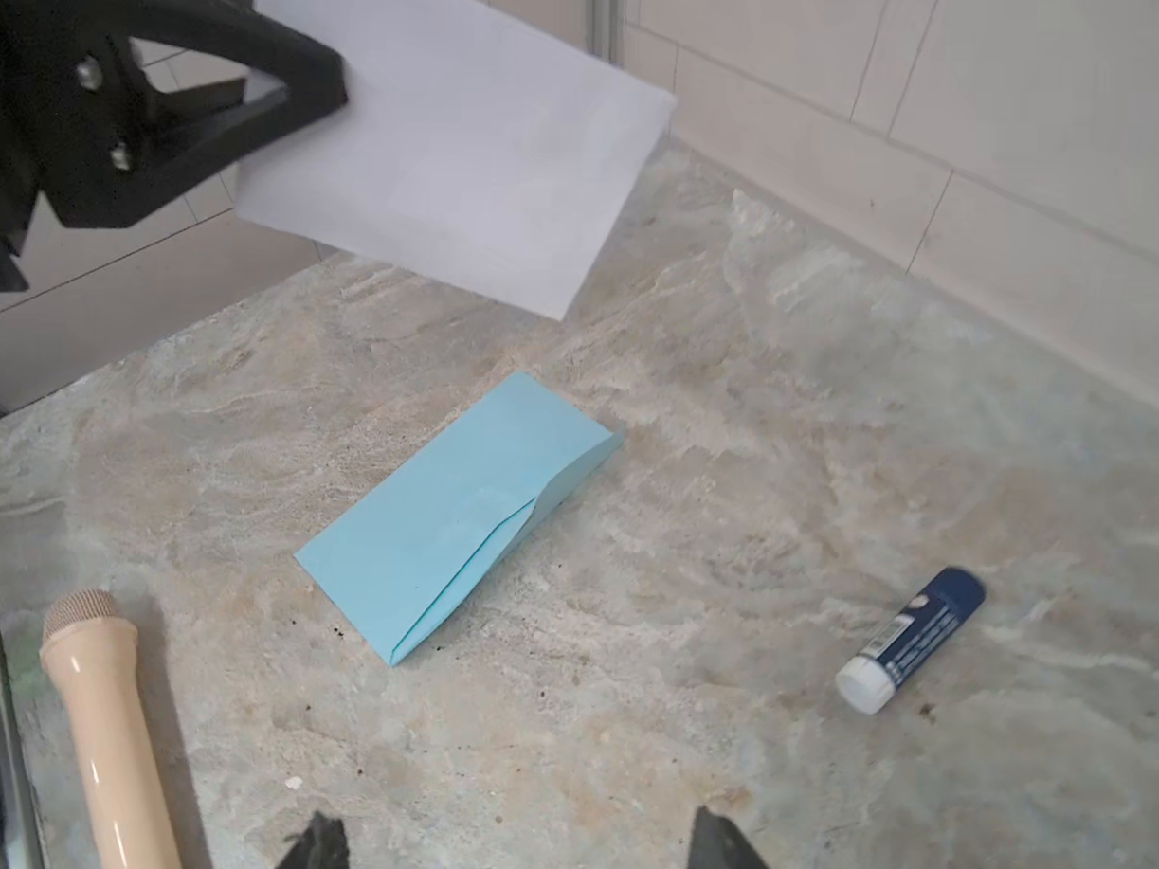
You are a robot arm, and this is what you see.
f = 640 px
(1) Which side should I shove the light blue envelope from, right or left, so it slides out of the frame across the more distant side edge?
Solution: left
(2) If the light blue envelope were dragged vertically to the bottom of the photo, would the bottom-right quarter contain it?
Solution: no
